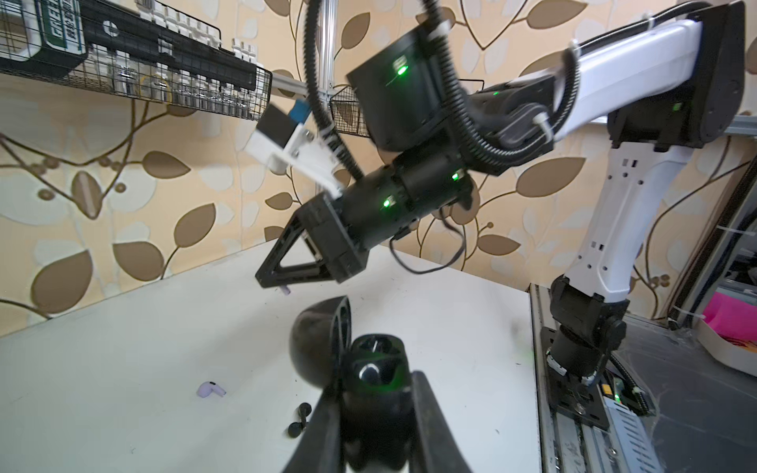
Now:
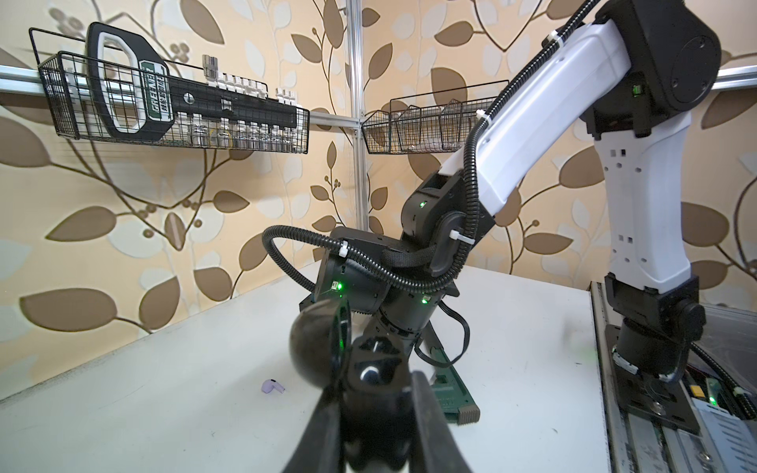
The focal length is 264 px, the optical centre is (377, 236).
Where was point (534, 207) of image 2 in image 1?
[490, 209]
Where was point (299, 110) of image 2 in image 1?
[260, 70]
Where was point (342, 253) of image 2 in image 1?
moved
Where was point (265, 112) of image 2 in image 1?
[217, 65]
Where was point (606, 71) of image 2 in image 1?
moved
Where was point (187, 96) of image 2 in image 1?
[108, 25]
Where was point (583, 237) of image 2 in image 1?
[529, 243]
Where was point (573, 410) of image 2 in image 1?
[512, 409]
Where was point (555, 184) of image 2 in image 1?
[512, 191]
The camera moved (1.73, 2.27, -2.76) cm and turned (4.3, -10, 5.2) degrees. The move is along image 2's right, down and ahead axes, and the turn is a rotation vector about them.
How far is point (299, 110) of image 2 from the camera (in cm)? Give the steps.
Same point in image 1: (260, 70)
Lens distortion: small, but non-square pixels can throw off triangulation
Depth ≈ 56.6 cm
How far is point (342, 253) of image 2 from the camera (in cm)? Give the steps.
Same point in image 1: it moved, so can't triangulate
Depth ≈ 22.7 cm
